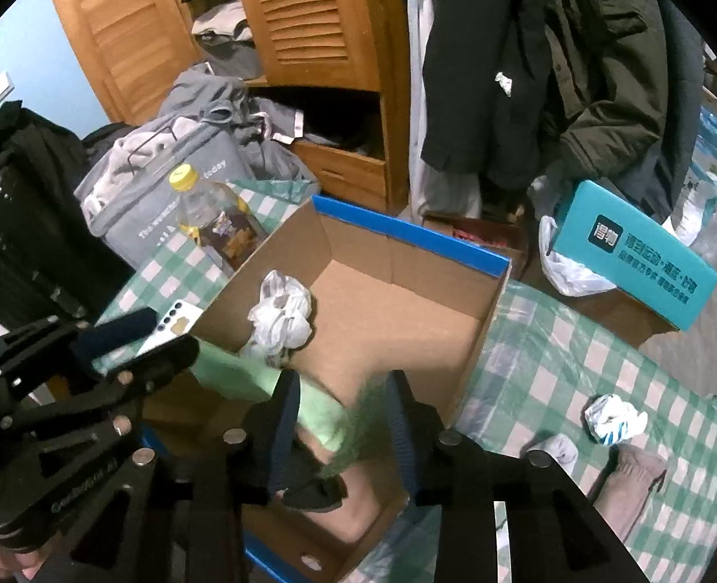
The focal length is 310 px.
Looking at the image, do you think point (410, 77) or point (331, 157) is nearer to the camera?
point (410, 77)

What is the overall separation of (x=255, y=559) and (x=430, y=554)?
0.166 m

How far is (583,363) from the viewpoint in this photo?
0.284 m

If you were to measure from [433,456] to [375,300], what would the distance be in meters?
0.301

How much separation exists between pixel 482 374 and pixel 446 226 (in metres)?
0.557

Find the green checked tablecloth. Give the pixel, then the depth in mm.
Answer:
(555, 359), 291 mm

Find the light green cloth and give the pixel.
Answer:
(256,379)

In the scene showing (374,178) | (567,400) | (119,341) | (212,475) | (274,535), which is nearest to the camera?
(212,475)

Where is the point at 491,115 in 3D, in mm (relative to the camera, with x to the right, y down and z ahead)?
(233, -304, 433)

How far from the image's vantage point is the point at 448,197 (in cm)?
74.2

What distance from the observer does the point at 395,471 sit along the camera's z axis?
0.258 m

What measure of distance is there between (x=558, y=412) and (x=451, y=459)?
0.289 metres

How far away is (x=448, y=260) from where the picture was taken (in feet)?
0.936

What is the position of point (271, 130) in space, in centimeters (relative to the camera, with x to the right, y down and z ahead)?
(-27.7, -53.1, 88.1)

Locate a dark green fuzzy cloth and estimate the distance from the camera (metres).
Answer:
(363, 432), 0.285 metres

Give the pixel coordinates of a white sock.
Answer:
(560, 449)

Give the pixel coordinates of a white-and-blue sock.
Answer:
[615, 419]

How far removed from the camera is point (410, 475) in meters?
0.071

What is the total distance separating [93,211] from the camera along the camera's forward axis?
43.9 cm

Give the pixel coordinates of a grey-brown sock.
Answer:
(634,474)

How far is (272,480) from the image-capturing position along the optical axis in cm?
6.7

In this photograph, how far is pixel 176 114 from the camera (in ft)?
2.008
